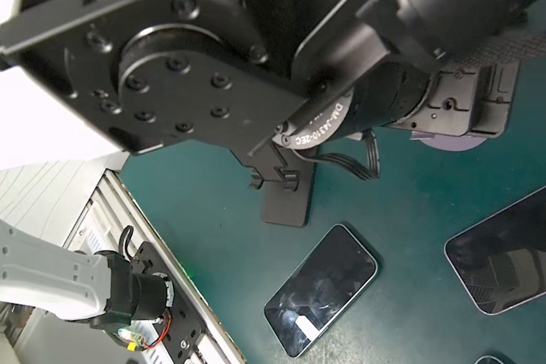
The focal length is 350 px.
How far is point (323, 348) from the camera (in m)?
0.39
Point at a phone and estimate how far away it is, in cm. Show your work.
Position in the image: (339, 267)
Edges: (277, 336), (361, 243)
Span in pixels = √((361 - 277)² + (336 - 243)²) = 125 px
Real span ≈ 14.6 cm
Distance from the camera = focal length × real span / span in pixels = 350 × 14.6 / 125 = 40.9 cm
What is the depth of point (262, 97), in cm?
11.2
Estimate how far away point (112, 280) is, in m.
0.43
